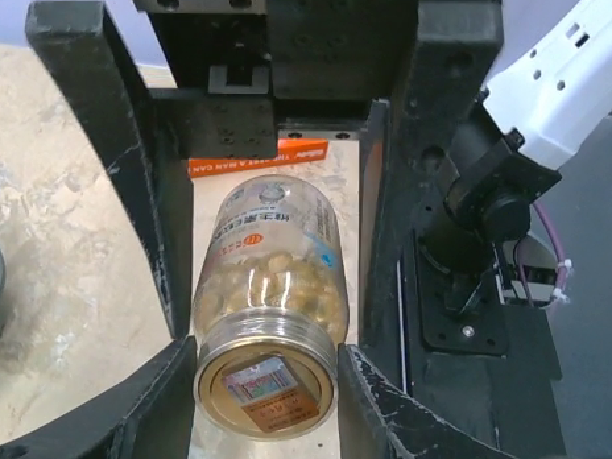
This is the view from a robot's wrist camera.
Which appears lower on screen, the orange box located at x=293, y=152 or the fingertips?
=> In the picture, the fingertips appear lower than the orange box located at x=293, y=152.
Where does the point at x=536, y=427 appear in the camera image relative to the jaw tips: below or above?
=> The point at x=536, y=427 appears below the jaw tips in the camera image.
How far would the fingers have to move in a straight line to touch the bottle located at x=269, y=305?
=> The bottle located at x=269, y=305 sits 1.6 centimeters from the gripper's fingertips.
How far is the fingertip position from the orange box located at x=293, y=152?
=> The distance separating the orange box located at x=293, y=152 from the fingertips is 39.4 centimeters.
